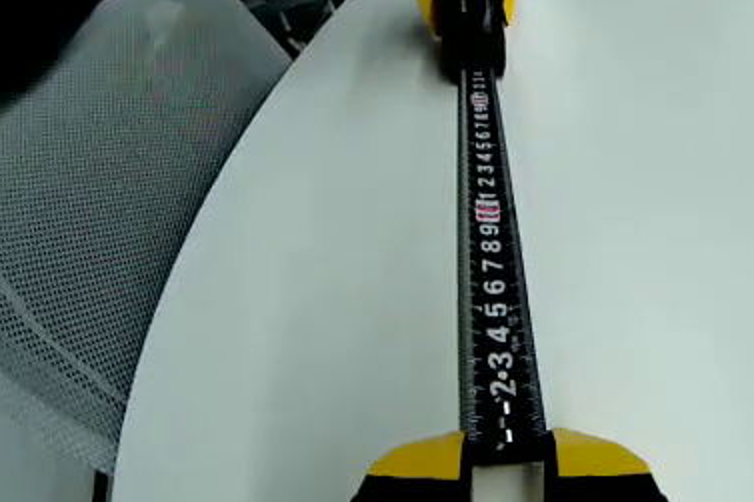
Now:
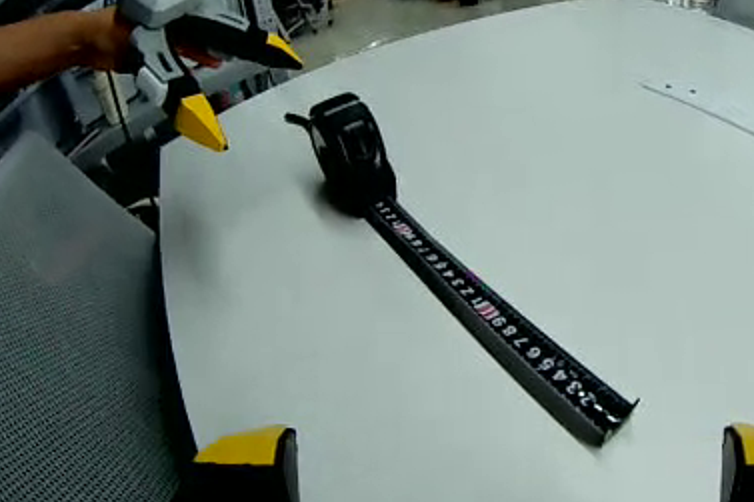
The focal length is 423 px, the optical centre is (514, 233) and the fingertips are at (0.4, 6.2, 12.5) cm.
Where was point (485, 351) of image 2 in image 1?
[455, 257]
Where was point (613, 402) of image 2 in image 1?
[526, 412]
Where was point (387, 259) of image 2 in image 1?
[446, 131]
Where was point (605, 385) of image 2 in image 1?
[535, 384]
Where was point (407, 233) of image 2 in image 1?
[480, 104]
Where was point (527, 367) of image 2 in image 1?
[467, 298]
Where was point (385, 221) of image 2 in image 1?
[468, 88]
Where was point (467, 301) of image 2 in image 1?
[474, 191]
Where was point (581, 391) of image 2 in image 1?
[504, 370]
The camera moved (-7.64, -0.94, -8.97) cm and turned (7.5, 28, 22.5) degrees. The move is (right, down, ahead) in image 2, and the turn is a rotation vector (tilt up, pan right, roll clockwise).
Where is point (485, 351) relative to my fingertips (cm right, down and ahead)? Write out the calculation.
Same point in image 1: (455, 257)
Lens distortion: small
With the camera's turn undone = (455, 257) rotated by (-7.5, -28, -22.5) degrees = (241, 397)
Parallax in x = 241 - 485 = -244 px
Pixels from centre = 241 - 514 = -273 px
Depth = (focal length * move right - pixels from centre * move ahead) / parallax = (423 * (-7.64) - (-273) * (-8.97)) / (-244) = (-3231.72 - 2448.81) / (-244) = -5680.53 / (-244) = 23.3 cm
Right of the camera ≈ -1.7 cm
Down from the camera ≈ 6.7 cm
Offset = (right, down, depth) - fingertips = (-1.7, 6.7, 23.3) - (0.4, 6.2, 12.5) = (-2.1, 0.5, 10.8) cm
Between the fingers? no
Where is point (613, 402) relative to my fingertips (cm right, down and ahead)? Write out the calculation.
Same point in image 1: (526, 412)
Lens distortion: large, but it mostly cancels out here
With the camera's turn undone = (526, 412) rotated by (-7.5, -28, -22.5) degrees = (398, 519)
Parallax in x = 398 - 613 = -215 px
Pixels from centre = 398 - 514 = -116 px
Depth = (focal length * move right - pixels from centre * move ahead) / parallax = (423 * (-7.64) - (-116) * (-8.97)) / (-215) = (-3231.72 - 1040.52) / (-215) = -4272.24 / (-215) = 19.9 cm
Right of the camera ≈ 5.0 cm
Down from the camera ≈ 8.6 cm
Offset = (right, down, depth) - fingertips = (5.0, 8.6, 19.9) - (0.4, 6.2, 12.5) = (4.6, 2.4, 7.4) cm
Between the fingers? no
